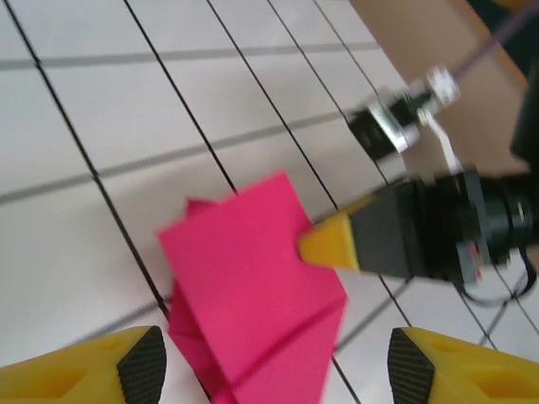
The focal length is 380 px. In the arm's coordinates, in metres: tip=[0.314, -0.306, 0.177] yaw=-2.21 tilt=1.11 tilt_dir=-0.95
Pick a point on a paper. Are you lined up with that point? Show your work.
Paper: at (255, 292)
Where the gripper would land if lowered straight down: (124, 399)
Offset right in the image ~ 0.053 m
Offset up in the image ~ 0.057 m
Image right, in the arm's axes = (cos(yaw), sin(yaw)) = (cos(-2.21), sin(-2.21)) = (-0.597, -0.803)
Image up, in the arm's axes = (-sin(yaw), cos(yaw)) = (0.803, -0.597)
Move = offset right * image right + offset up * image up = 0.053 * (-0.597, -0.803) + 0.057 * (0.803, -0.597) = (0.014, -0.077) m
Target = tip + move = (0.314, -0.306) + (0.014, -0.077) = (0.328, -0.383) m
Length of the move = sqrt(0.014**2 + (-0.077)**2) = 0.078 m
Lined up (within 0.02 m)? 0.078 >= 0.02, so no
